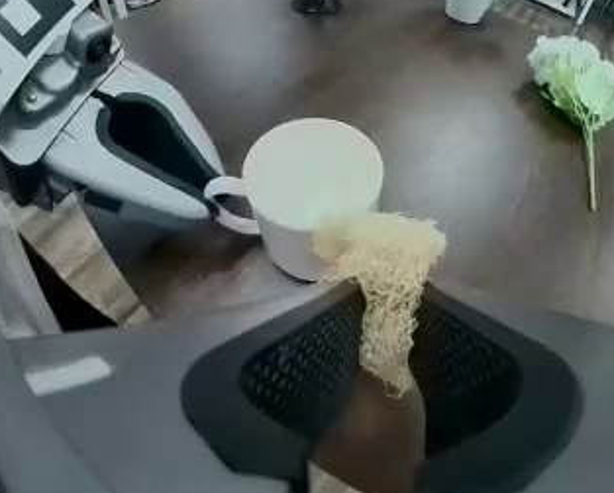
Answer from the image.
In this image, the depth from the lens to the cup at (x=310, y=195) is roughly 16.6 cm.
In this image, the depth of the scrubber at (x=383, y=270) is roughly 10.4 cm.
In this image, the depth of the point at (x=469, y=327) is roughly 7.3 cm.
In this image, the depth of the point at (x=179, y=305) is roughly 24.1 cm.
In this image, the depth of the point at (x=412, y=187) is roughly 26.5 cm.
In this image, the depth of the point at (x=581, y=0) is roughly 154.8 cm.
